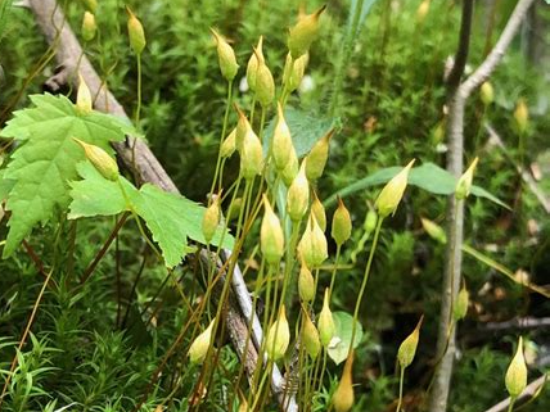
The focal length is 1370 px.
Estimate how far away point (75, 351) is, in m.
0.191
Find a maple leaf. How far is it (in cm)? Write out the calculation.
Location: (145, 204)
Edges: (73, 182), (230, 247)
Apparent size = √((230 − 73)² + (247 − 182)²) = 170 px
Real size ≈ 2.2 cm
Depth = focal length × real size ÷ apparent size = 1370 × 2.2 ÷ 170 = 17.7 cm
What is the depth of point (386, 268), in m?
0.247
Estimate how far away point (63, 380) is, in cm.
18.8
